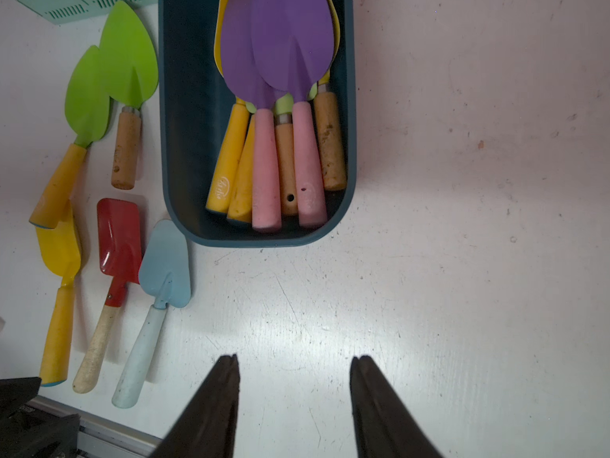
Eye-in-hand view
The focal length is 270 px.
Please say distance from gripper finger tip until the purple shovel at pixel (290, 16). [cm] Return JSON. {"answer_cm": 24.5}
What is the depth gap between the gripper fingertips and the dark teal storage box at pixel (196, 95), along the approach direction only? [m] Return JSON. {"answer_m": 0.225}
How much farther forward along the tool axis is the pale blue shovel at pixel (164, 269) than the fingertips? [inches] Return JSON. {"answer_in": 7.3}
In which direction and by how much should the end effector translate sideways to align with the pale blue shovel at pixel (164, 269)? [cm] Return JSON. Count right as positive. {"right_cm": -15.8}
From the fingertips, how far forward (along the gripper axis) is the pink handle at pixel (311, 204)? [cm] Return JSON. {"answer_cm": 14.5}
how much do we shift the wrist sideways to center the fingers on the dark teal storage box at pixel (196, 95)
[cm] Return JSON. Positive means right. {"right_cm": -10.7}
